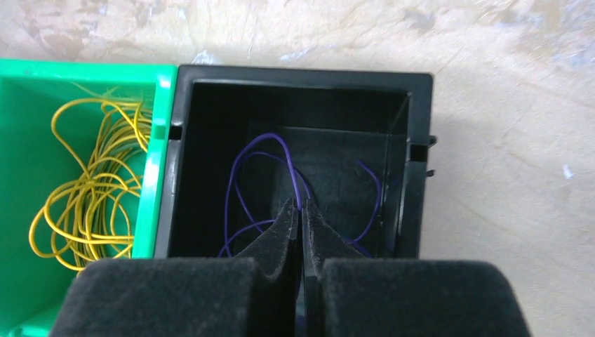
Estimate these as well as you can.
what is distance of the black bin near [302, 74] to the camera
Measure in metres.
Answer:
~0.139 m
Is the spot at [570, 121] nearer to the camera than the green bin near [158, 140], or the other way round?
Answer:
the green bin near [158, 140]
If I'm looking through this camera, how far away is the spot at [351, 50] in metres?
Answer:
~0.217 m
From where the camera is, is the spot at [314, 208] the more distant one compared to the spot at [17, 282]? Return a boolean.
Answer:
false
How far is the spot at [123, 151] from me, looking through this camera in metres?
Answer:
~0.228 m
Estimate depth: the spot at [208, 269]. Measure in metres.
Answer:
~0.033 m
